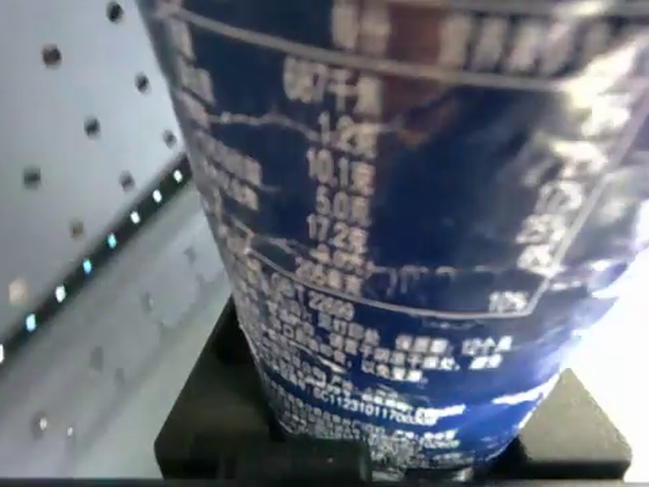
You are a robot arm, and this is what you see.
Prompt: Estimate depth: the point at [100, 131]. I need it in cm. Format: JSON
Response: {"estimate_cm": 14.9}

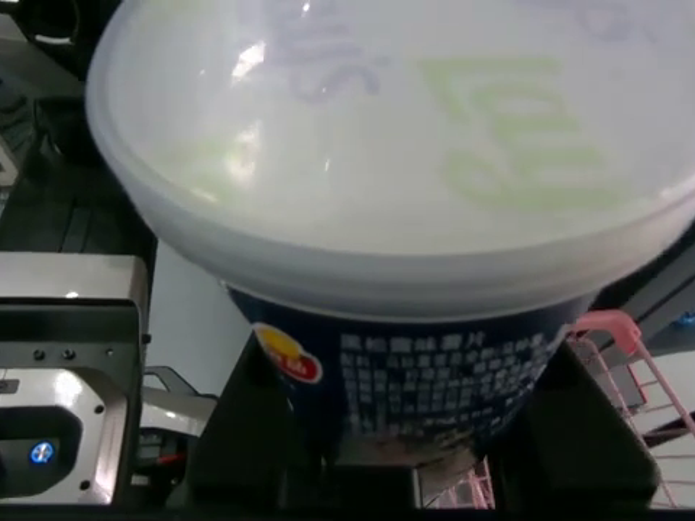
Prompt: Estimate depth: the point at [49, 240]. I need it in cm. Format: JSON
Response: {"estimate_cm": 44.2}

